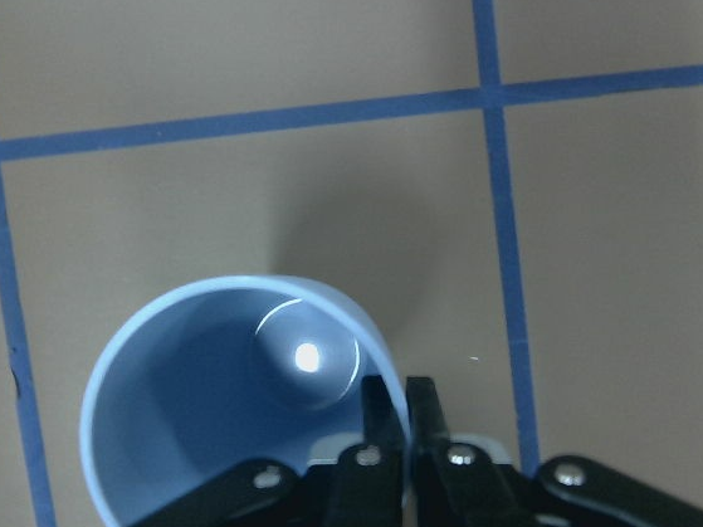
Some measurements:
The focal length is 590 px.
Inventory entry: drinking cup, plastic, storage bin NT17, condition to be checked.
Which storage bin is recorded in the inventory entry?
Storage bin NT17.
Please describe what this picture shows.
A black gripper is positioned at the rim of a light-blue cup, which rests on a greyish-beige surface marked with blue lines.
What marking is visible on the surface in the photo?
The surface is marked with straight blue lines that cross to form a grid.
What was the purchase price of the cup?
The photo cannot tell.
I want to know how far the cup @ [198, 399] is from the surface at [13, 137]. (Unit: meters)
~0.165 meters
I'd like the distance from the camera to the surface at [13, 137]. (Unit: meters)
~0.276 meters
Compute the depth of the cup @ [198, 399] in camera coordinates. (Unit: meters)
~0.205 meters
